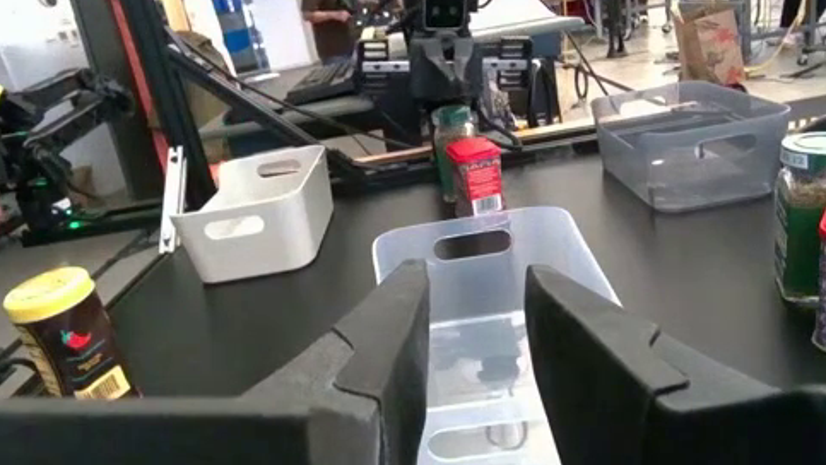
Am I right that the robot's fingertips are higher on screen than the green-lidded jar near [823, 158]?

No.

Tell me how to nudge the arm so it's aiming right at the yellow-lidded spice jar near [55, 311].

The planar move that aligns the end effector with the yellow-lidded spice jar near [55, 311] is 9.5 inches to the left and 5.4 inches down.

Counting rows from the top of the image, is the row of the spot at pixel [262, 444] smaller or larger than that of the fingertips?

The row number is larger for the spot at pixel [262, 444].

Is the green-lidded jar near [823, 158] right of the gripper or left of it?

To center on the green-lidded jar near [823, 158], the arm must translate right.

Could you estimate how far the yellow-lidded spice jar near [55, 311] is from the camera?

In camera coordinates, the yellow-lidded spice jar near [55, 311] has a depth of 13.5 inches.

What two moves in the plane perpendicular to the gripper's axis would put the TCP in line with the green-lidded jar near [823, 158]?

The in-plane displacement from the gripper axis to the green-lidded jar near [823, 158] amounts to 9.2 inches to the right and 1.8 inches down.

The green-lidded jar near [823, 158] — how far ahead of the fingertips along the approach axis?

In the pointing direction, the distance still to close between the jaws and the green-lidded jar near [823, 158] is 9.0 inches.

